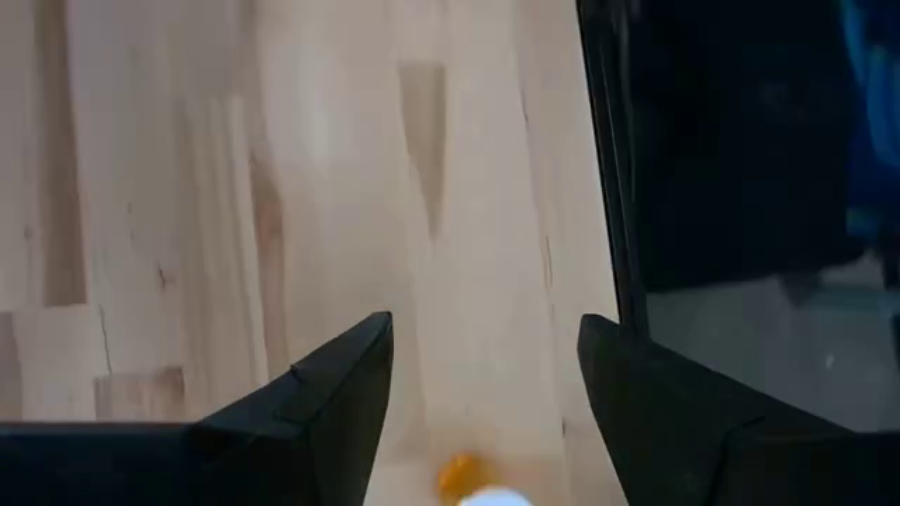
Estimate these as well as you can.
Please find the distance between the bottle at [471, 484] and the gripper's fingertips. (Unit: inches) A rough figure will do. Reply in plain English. Measured from the fingertips, the bottle at [471, 484] is 8 inches away.
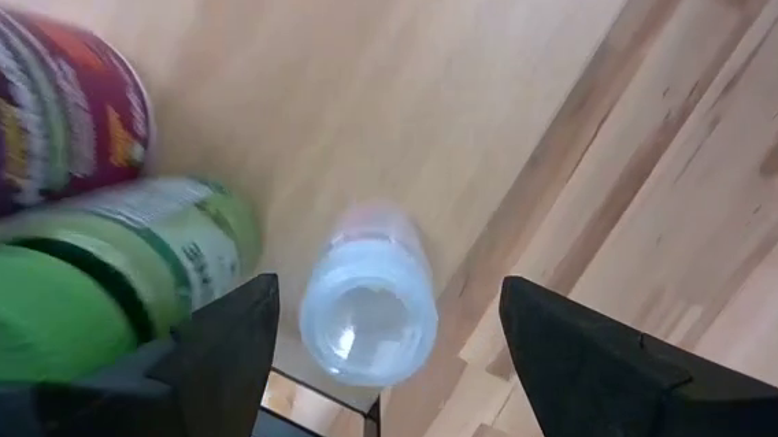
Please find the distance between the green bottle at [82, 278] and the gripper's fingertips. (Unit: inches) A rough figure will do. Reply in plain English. Measured from the fingertips, the green bottle at [82, 278] is 3 inches away.
